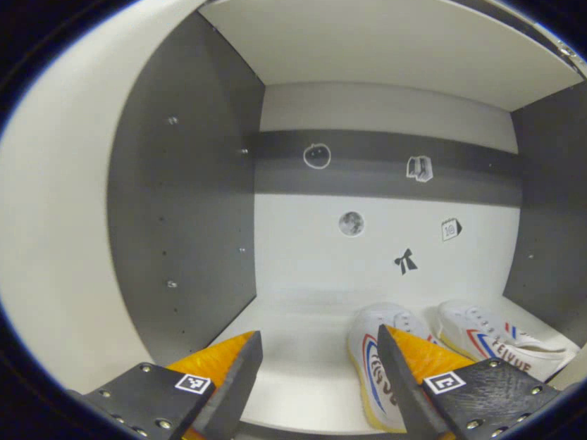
**Question:** the depth at point 382,354? Tell me briefly.
**Answer:** The distance from the camera to point 382,354 is 4.7 inches.

**Question:** How far is point 419,120 beyond point 163,125 as seen from the camera? Tell me briefly.
**Answer:** The additional distance from the camera to point 419,120, beyond point 163,125, is 6.0 inches.

**Question:** Point 470,122 or point 196,267: which one is nearer the camera? Tell me briefly.
**Answer:** Between point 470,122 and point 196,267, the one closer to the camera is point 196,267.

**Question:** Compute the depth of point 273,139 in camera coordinates. Tell me briefly.
**Answer:** Point 273,139 appears at a camera distance of 14.7 inches.

